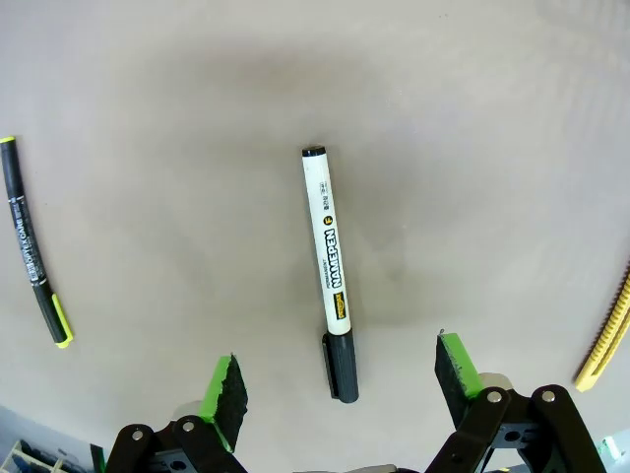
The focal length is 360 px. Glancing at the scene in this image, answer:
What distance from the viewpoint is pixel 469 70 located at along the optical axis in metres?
0.129

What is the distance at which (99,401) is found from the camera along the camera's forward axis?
0.211 meters

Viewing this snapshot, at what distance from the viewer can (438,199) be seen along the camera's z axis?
152 mm

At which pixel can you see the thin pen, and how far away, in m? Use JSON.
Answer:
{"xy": [35, 266], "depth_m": 0.161}

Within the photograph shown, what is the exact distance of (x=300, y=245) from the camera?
16.1 centimetres

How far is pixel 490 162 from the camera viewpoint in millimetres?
144

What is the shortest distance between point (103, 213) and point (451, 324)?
7.43 inches

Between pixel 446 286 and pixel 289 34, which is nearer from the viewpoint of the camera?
pixel 289 34

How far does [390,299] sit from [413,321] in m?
0.020

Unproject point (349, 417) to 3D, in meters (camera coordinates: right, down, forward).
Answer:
(0.023, 0.112, 0.206)

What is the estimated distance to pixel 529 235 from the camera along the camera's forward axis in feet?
0.515

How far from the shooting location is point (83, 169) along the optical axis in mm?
147

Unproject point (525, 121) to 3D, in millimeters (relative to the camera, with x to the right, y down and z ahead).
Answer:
(96, -54, 136)

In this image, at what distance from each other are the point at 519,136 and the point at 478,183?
30mm

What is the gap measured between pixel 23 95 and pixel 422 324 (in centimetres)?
24.8

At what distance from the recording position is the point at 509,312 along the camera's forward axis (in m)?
0.175

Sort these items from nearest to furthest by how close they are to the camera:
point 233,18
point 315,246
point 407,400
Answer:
point 233,18 < point 315,246 < point 407,400

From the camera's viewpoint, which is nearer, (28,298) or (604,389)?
(28,298)
